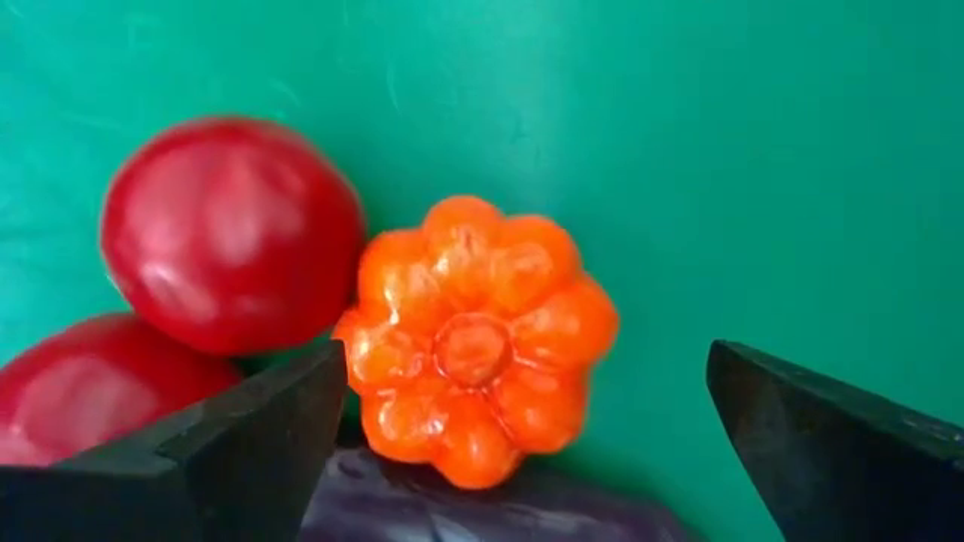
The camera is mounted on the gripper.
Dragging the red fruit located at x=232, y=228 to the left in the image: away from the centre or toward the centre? Away from the centre.
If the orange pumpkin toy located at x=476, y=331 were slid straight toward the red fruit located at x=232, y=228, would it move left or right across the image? Left.
